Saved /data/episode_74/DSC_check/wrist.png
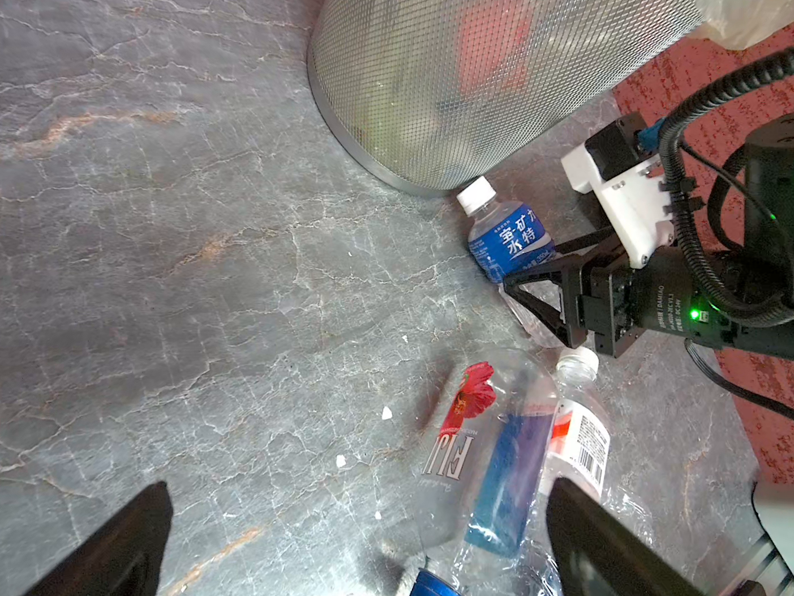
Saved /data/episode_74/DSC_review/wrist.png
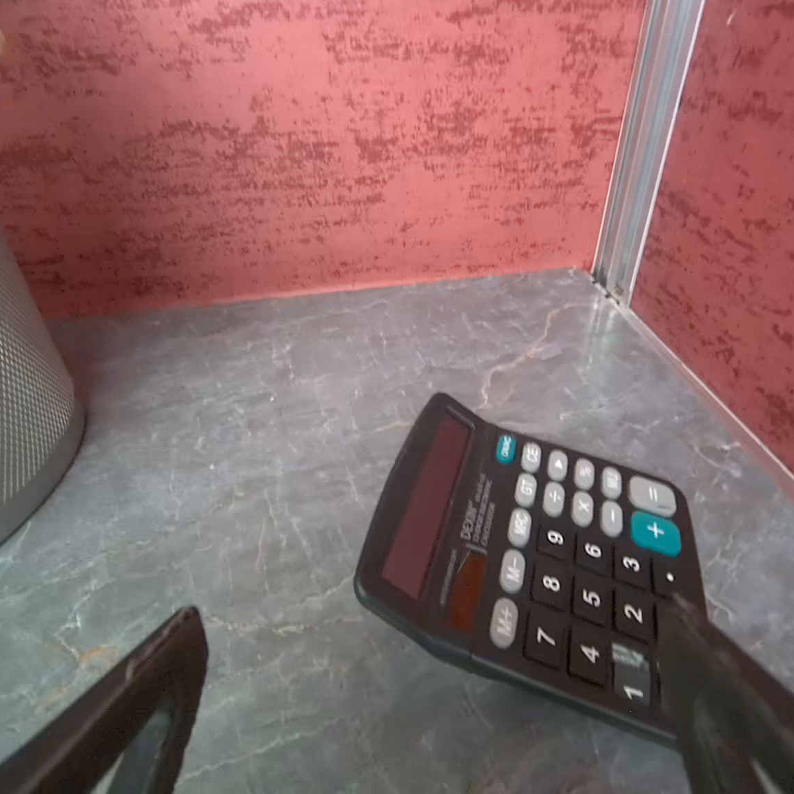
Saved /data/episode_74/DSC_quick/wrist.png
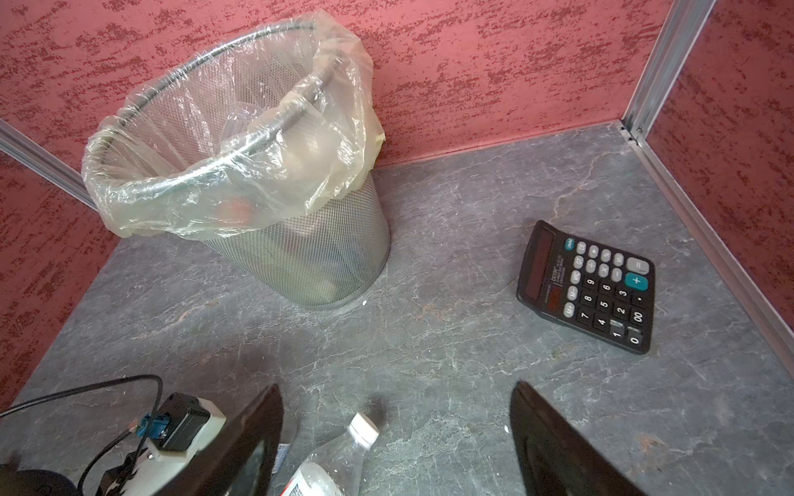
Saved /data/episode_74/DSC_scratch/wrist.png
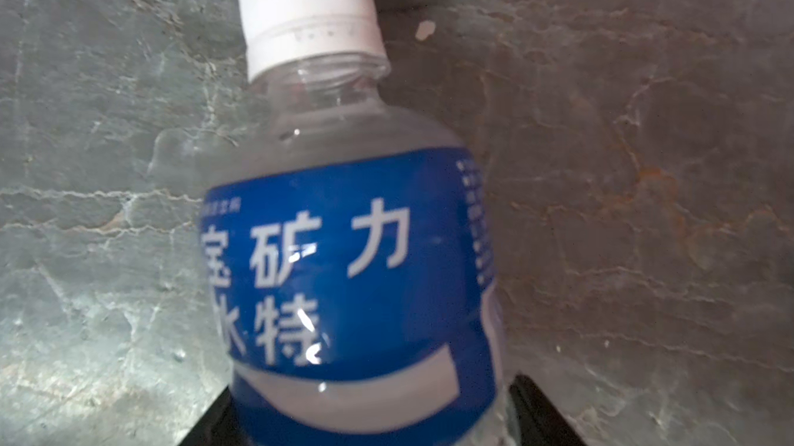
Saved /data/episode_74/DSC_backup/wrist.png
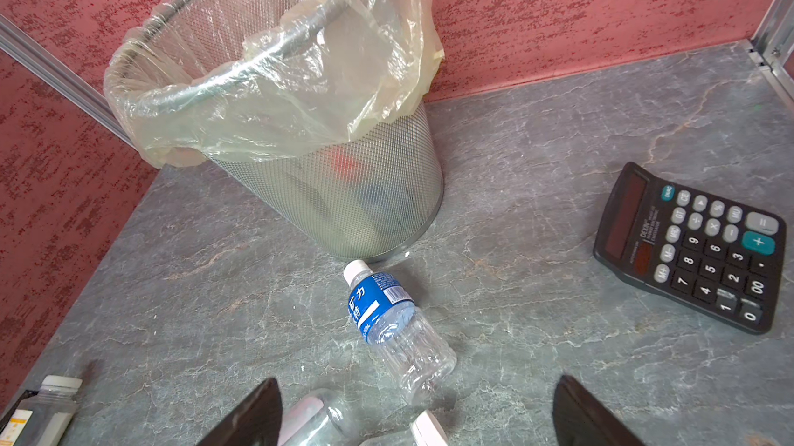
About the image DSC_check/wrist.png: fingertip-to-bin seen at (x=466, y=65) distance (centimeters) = 26
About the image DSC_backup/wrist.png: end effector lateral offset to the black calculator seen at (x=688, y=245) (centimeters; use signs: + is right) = 27
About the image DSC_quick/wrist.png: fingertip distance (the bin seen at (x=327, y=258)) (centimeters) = 26
